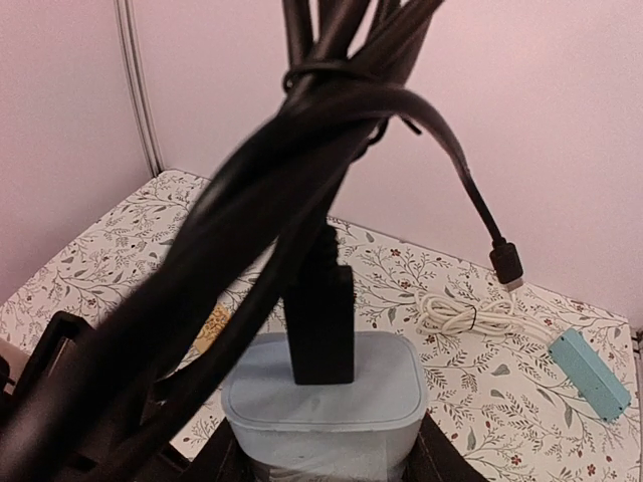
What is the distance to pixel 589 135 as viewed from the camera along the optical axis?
358 millimetres

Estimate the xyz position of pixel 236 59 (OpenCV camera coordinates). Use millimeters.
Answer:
(-154, -321, 543)

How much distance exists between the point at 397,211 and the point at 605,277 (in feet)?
1.328

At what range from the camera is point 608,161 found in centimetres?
36.0

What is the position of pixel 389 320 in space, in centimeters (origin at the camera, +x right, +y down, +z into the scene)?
(9.8, 12.1, 49.1)

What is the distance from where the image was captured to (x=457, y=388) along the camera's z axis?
0.405 m

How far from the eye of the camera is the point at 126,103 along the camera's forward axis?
675mm

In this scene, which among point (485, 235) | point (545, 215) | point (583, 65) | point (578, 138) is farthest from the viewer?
point (485, 235)

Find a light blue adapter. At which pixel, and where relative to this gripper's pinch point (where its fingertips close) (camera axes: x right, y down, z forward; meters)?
(590, 375), offset (0.381, 0.142, 0.265)

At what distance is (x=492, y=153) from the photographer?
449 millimetres

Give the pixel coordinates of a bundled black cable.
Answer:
(262,201)

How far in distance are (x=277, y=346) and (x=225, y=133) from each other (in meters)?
0.660

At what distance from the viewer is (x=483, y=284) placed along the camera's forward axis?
540 mm

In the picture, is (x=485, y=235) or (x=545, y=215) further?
(x=485, y=235)

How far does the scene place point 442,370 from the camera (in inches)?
16.81

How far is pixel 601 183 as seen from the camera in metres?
0.383

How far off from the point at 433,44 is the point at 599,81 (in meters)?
0.233

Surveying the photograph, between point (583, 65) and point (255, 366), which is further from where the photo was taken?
point (583, 65)

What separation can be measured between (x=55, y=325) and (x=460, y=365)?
46.3cm
